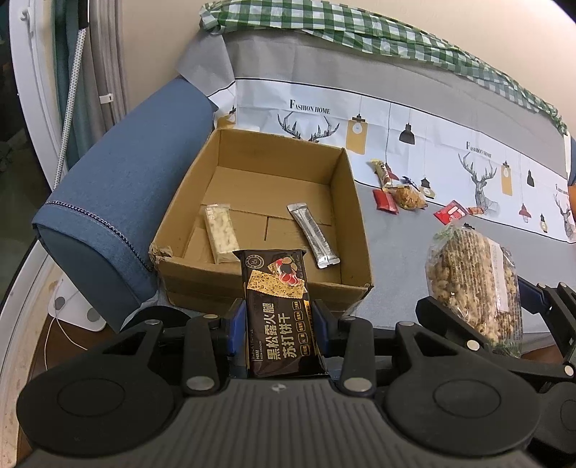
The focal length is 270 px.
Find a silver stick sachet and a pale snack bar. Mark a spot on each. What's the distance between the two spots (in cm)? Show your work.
Silver stick sachet: pixel (312, 236), depth ≈ 46.8 cm
Pale snack bar: pixel (220, 232), depth ≈ 42.4 cm
Gap in the image plane ≈ 15.2 cm
Depth gap = 46.8 − 42.4 = 4.4 cm
Distance = √(gap in the image plane² + depth gap²) = √(15.2² + 4.4²) = 15.8 cm
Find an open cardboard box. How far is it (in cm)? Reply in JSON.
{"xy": [353, 202], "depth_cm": 43.8}
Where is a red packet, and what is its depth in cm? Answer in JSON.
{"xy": [452, 212], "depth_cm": 64.5}
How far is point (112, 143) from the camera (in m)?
0.379
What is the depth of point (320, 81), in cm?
67.6
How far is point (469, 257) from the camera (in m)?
0.133
